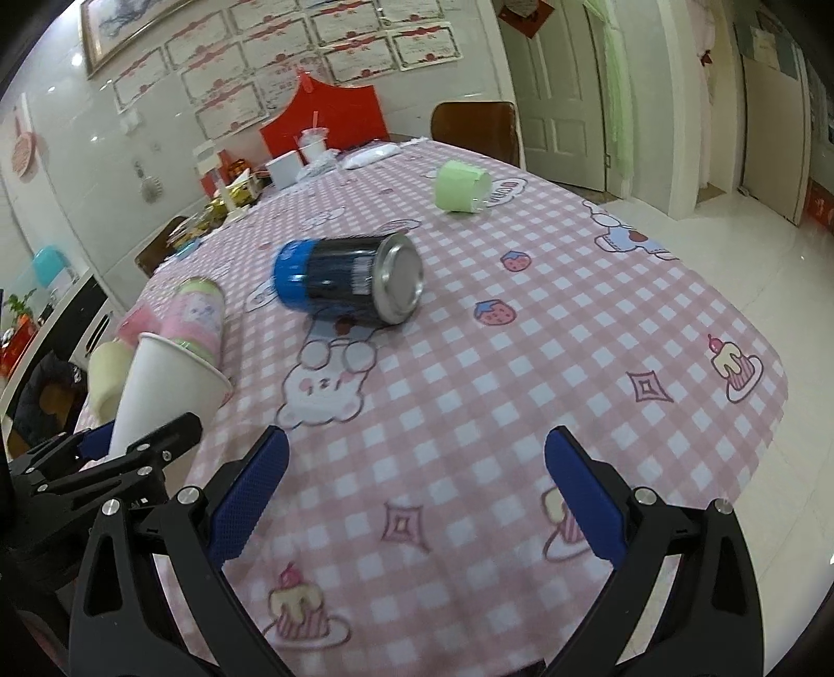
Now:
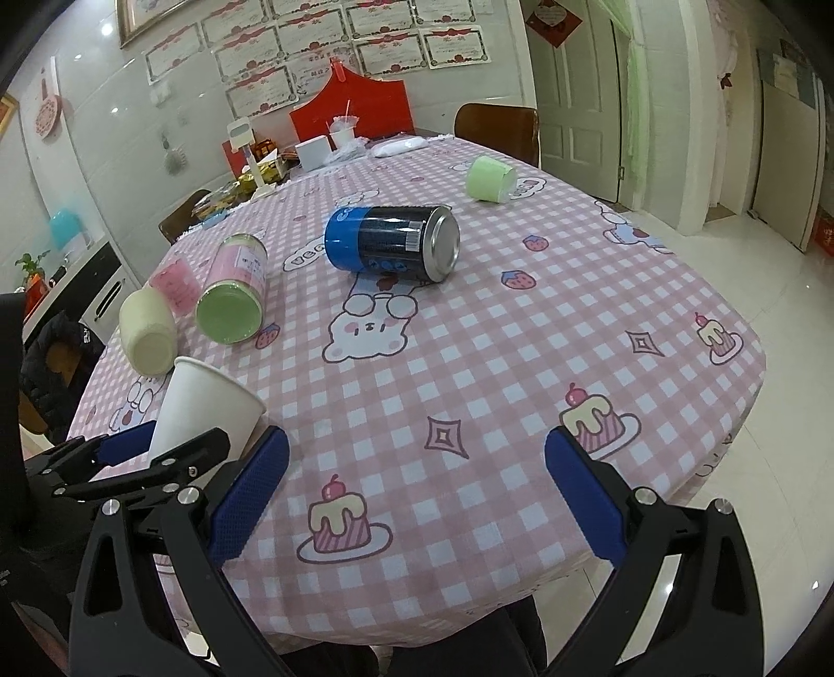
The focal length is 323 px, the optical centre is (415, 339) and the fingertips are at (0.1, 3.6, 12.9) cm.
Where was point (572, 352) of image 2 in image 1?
[559, 409]
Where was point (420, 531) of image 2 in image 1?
[379, 629]
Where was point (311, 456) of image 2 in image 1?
[268, 539]
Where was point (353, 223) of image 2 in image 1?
[300, 260]
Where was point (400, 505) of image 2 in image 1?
[357, 601]
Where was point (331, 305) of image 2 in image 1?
[286, 356]
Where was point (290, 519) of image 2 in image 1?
[253, 603]
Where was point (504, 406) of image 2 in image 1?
[474, 487]
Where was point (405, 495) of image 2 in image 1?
[362, 591]
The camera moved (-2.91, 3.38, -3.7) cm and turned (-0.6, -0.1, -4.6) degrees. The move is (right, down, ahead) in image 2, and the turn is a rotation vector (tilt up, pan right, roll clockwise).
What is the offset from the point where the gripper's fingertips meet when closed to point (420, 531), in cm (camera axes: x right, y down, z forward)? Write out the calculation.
Match in image 1: (379, 629)
Lens distortion: too large to triangulate
Depth by eye ≈ 13.9 cm
Right of the camera ≈ 0.2 cm
Down from the camera ≈ 9.5 cm
Offset = (right, down, depth) − fingertips = (0.2, 9.5, 13.9) − (0.1, 3.6, 12.9) = (0.1, 5.9, 1.0) cm
If I closed now, would that point be between the fingertips? no
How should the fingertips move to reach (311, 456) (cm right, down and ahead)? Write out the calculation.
Match in image 1: (268, 539)
Lens distortion: too large to triangulate
Depth by eye ≈ 18.1 cm
Right of the camera ≈ -6.4 cm
Down from the camera ≈ 7.2 cm
Offset = (right, down, depth) − fingertips = (-6.4, 7.2, 18.1) − (0.1, 3.6, 12.9) = (-6.5, 3.6, 5.2) cm
If I closed now, would that point be between the fingertips? no
